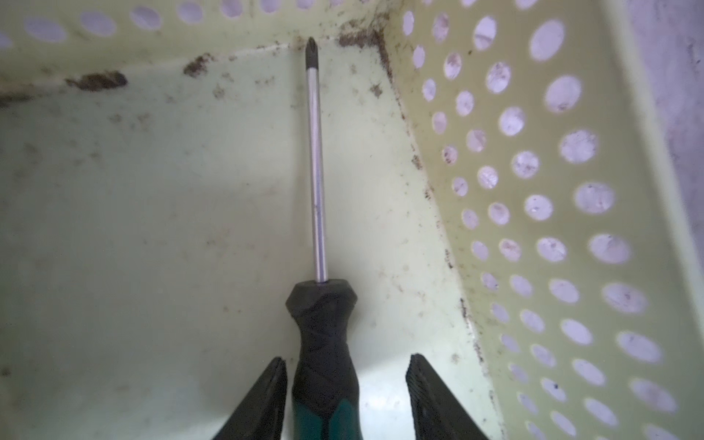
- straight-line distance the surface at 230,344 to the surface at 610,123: 0.136 m
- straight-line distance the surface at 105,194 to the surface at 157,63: 0.052 m
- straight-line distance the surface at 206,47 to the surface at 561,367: 0.183 m
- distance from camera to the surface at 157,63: 0.097 m
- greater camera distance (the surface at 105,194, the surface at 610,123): the surface at 105,194
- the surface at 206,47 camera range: 0.102 m
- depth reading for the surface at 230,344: 0.098 m
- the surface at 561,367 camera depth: 0.093 m
